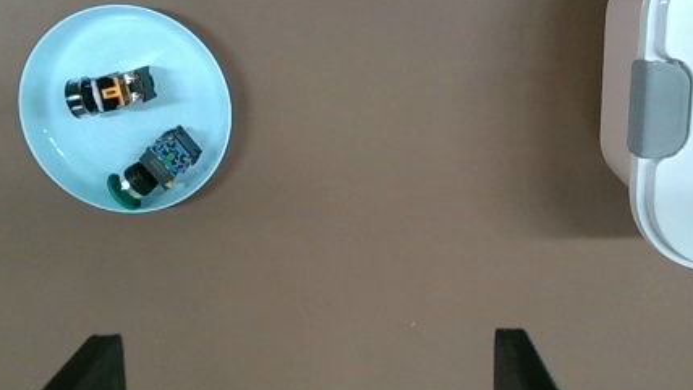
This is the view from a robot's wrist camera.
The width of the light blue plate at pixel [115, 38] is 0.185 metres.
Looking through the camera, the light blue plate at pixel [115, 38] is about 0.544 metres away.
